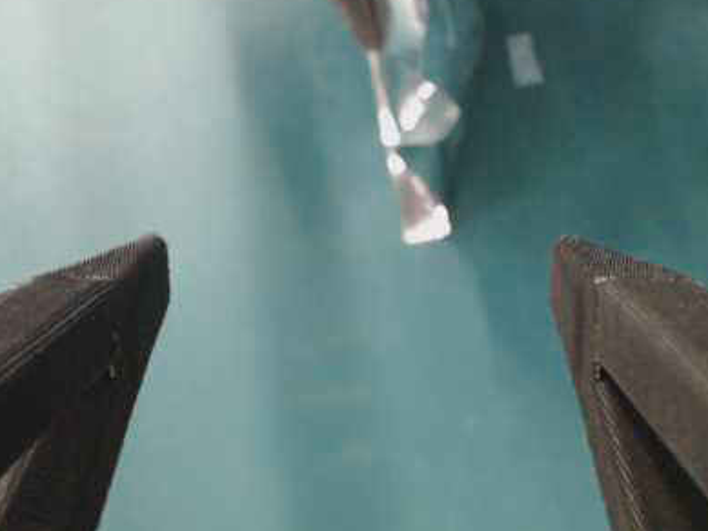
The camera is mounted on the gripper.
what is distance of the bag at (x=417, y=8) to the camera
26.7 centimetres

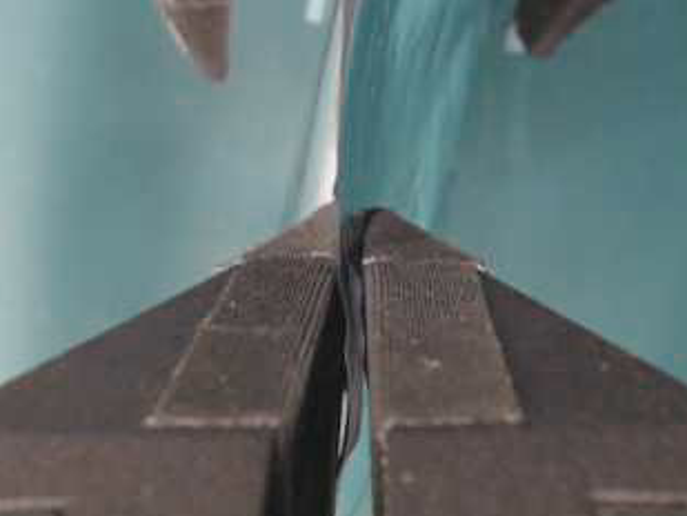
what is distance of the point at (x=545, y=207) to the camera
32.5 centimetres

